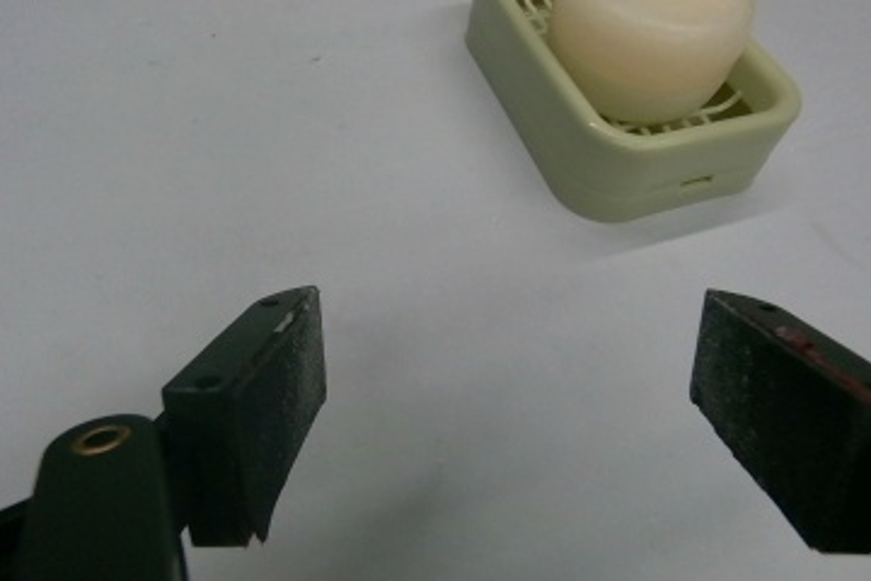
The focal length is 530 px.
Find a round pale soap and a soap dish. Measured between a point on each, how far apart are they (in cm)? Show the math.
Round pale soap: at (647, 54), depth ≈ 16.3 cm
Soap dish: at (623, 170), depth ≈ 16.5 cm
Offset across the image ≈ 3.7 cm
Depth offset = 16.5 − 16.3 = 0.2 cm
Straight-line distance = √(offset across the image² + depth offset²) = √(3.7² + 0.2²) = 3.7 cm
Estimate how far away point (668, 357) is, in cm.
15.9
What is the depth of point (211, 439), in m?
0.07
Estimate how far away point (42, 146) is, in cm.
17.8
